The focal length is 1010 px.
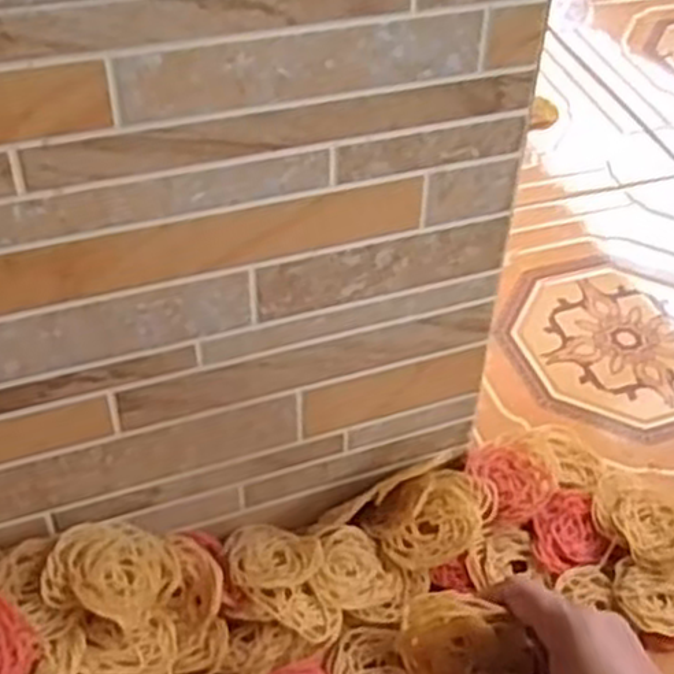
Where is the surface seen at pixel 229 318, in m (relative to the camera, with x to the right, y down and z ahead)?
(-0.057, -0.010, 0.552)

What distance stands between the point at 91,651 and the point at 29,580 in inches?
2.09

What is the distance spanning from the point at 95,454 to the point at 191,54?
0.251 m

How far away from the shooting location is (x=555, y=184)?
1.040m

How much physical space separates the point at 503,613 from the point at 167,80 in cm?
28.9

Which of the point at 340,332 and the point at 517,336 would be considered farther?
the point at 517,336

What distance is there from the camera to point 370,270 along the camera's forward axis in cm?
56.5

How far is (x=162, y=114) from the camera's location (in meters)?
0.453

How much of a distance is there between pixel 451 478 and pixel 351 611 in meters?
0.120

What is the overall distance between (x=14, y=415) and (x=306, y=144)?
0.210 meters

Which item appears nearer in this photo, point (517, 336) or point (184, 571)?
point (184, 571)

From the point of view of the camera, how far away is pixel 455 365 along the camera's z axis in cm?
65.3

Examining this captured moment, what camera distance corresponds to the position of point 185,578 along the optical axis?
597mm

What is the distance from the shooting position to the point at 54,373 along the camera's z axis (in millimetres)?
537

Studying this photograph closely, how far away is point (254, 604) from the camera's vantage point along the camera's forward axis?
2.000ft

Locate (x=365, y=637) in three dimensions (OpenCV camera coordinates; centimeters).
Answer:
(1.8, 18.6, 62.9)

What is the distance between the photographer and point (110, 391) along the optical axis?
21.99 inches

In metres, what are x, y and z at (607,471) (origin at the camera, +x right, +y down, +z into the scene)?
(0.199, 0.099, 0.731)

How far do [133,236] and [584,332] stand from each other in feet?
1.598

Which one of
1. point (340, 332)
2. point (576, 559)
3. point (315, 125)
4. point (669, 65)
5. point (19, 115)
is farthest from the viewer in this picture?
point (669, 65)

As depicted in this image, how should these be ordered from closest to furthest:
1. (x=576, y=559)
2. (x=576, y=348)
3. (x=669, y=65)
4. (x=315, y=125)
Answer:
(x=315, y=125), (x=576, y=559), (x=576, y=348), (x=669, y=65)

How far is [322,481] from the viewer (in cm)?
67.9

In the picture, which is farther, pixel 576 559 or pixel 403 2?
pixel 576 559
